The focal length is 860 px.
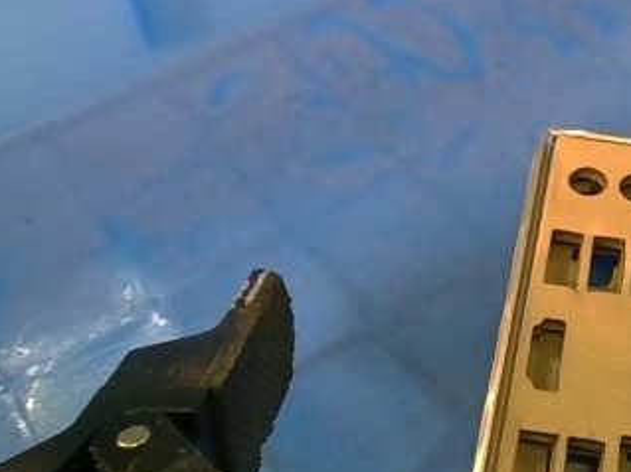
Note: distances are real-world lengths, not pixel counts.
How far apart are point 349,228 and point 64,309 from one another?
6.5 cm

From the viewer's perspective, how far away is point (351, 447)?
172 mm

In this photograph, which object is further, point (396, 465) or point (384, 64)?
point (384, 64)

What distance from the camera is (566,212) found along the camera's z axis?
183 millimetres

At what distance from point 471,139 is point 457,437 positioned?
0.085 meters

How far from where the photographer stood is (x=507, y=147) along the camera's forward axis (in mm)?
217

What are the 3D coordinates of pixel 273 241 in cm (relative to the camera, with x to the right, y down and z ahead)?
(-0.9, 0.1, 21.1)

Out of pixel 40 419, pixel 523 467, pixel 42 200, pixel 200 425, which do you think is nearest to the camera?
pixel 200 425

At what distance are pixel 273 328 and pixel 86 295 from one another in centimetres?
7.4

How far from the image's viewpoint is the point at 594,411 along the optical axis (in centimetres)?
15.4

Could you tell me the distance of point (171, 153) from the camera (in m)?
0.236

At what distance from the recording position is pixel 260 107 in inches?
9.52

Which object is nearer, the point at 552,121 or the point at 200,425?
the point at 200,425

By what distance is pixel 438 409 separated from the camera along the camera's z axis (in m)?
0.173

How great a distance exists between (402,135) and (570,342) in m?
0.083

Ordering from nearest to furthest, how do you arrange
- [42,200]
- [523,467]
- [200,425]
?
[200,425] < [523,467] < [42,200]

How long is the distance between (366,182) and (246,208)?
0.098 feet

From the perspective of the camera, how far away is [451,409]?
0.566ft

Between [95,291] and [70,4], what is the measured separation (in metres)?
0.078

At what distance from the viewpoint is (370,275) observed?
0.199 meters

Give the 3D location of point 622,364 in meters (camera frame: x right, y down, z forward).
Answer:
(0.059, 0.025, 0.159)

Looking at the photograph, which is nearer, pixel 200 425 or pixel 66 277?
pixel 200 425

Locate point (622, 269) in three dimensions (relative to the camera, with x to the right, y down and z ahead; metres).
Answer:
(0.064, 0.007, 0.173)
